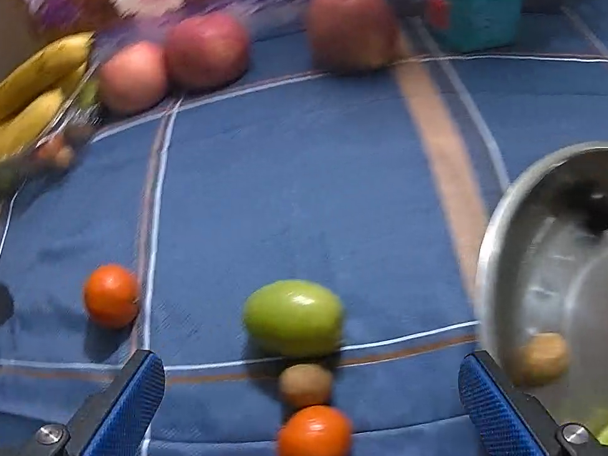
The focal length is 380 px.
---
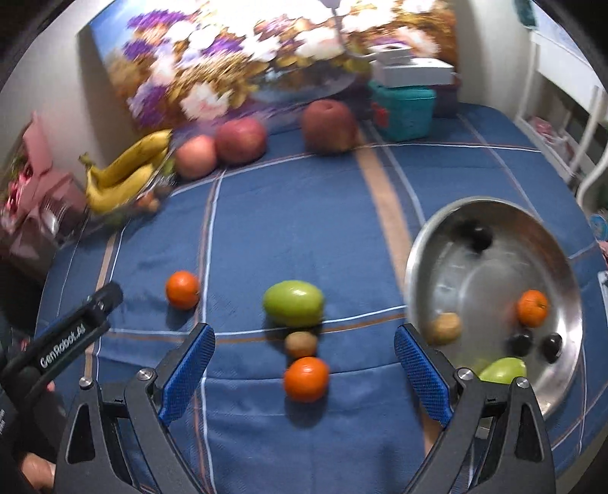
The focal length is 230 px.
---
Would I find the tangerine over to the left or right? left
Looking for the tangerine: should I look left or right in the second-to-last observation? left
